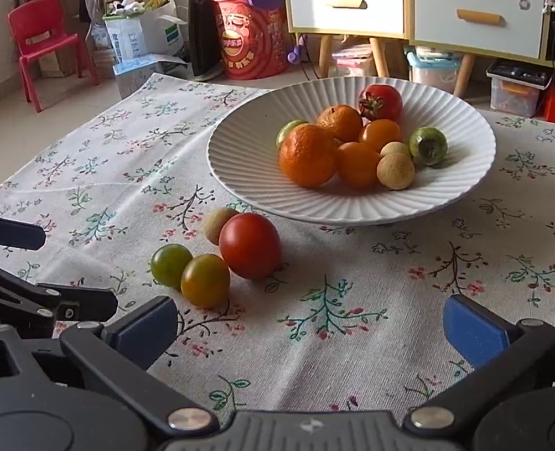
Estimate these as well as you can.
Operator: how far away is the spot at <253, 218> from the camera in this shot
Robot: 23.5 centimetres.
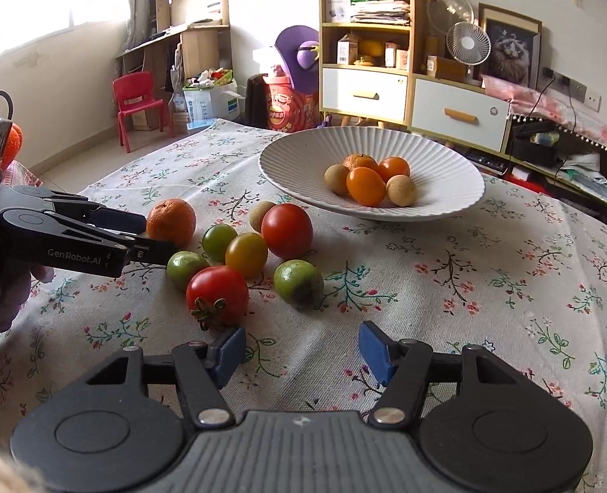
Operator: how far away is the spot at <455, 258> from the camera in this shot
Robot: 20.1 centimetres.
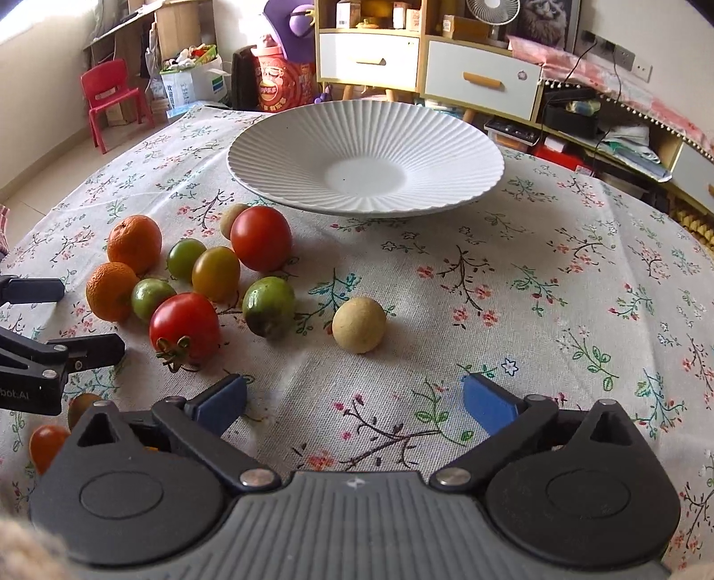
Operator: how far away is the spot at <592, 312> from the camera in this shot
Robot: 16.8 centimetres.
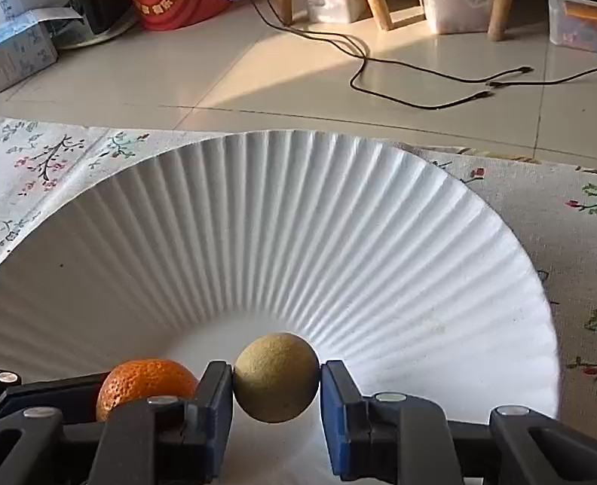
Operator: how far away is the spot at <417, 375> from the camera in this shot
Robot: 16.7 centimetres.
